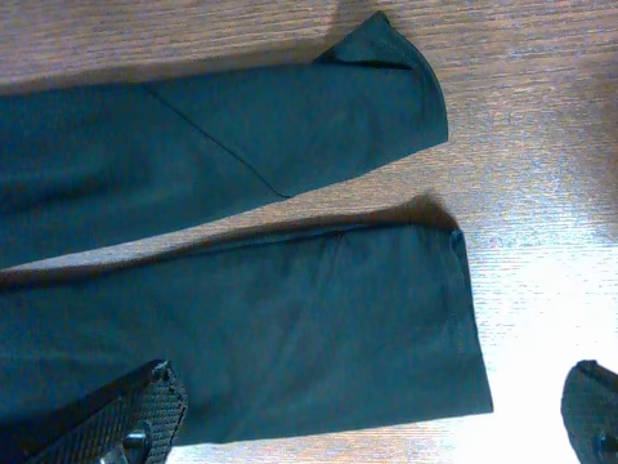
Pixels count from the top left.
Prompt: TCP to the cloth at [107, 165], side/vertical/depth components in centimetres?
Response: 15.0 cm to the left; 0.7 cm up; 15.5 cm forward.

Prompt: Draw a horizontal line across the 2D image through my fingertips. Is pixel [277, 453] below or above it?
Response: Below.

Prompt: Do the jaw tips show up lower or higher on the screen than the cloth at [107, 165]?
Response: Lower.

